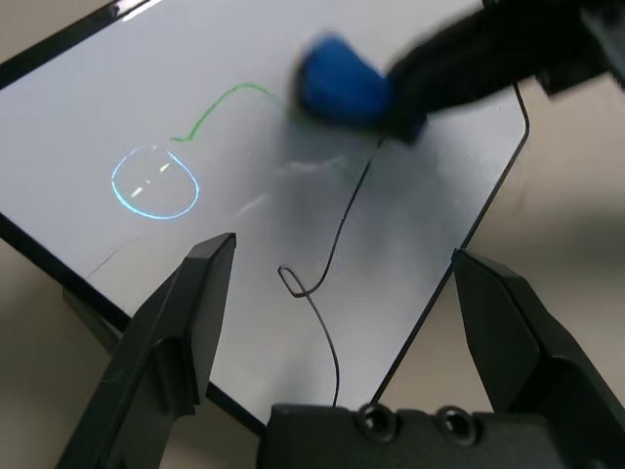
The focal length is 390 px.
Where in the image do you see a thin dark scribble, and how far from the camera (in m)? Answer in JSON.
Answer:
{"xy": [324, 277], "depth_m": 0.184}

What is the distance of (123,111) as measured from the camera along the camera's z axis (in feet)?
0.420

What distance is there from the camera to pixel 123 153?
128mm

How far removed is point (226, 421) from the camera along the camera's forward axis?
0.200 meters

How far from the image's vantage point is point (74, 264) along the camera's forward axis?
120 millimetres

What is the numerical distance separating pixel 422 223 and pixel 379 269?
0.046 m

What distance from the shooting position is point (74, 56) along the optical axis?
11.9 centimetres

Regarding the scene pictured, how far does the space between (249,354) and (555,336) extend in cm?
11.3

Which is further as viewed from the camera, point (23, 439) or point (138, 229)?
point (23, 439)

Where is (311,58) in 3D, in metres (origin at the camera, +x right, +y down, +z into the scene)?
(-0.001, -0.082, 0.176)

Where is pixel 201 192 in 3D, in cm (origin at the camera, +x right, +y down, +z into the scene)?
(-4.2, -1.6, 14.6)

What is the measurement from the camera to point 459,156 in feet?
0.843

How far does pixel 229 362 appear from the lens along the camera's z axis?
0.504 feet

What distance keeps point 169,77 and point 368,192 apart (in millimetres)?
110

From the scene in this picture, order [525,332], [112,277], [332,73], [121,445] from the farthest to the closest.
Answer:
[332,73]
[112,277]
[525,332]
[121,445]

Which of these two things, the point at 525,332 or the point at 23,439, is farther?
the point at 23,439

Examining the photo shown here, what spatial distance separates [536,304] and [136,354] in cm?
8.8

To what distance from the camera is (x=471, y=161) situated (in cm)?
26.6
